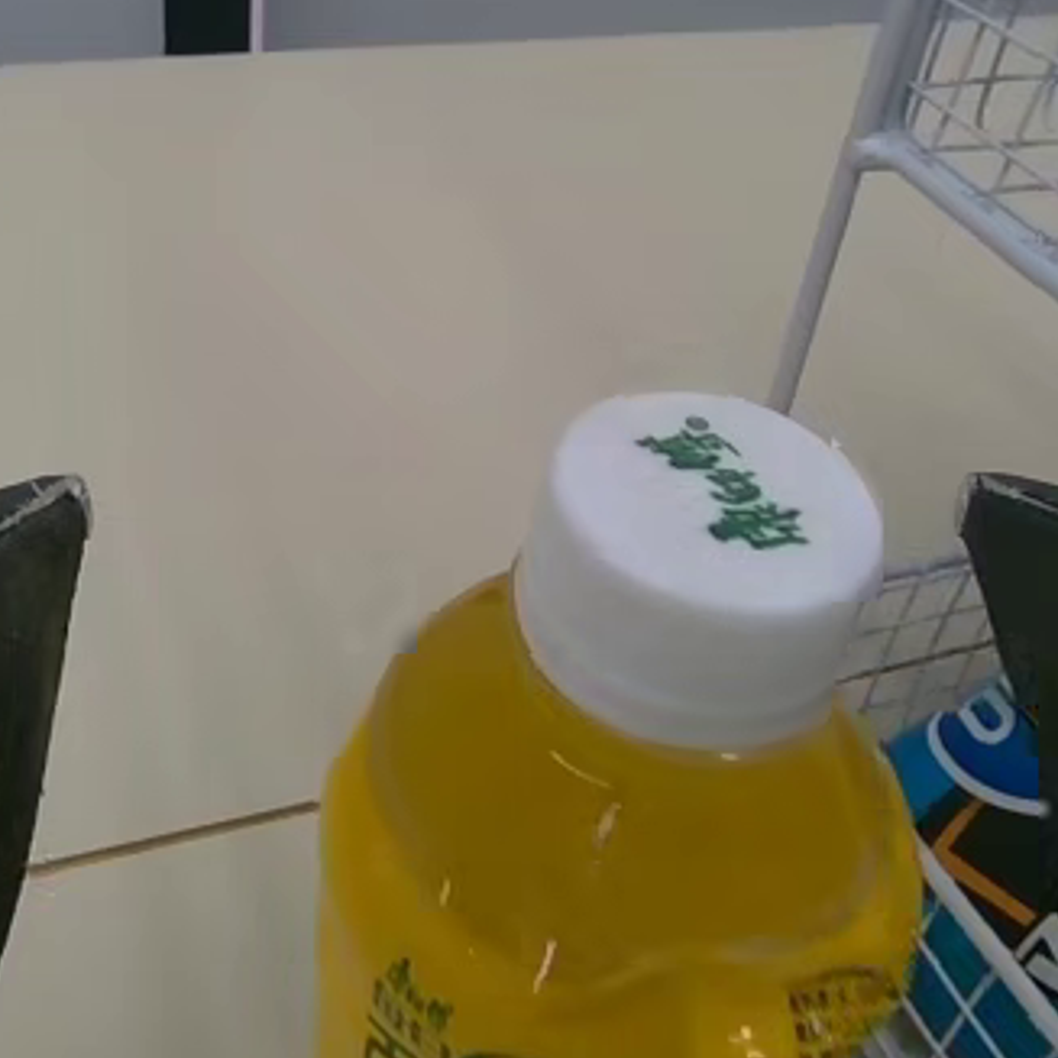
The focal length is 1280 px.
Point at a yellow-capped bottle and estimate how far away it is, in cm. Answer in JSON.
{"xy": [622, 888], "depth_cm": 10.8}
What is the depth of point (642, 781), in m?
0.107
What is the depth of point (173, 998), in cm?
22.9
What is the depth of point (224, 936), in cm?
23.9
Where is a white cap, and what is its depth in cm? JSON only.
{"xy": [700, 558], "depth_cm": 9.6}
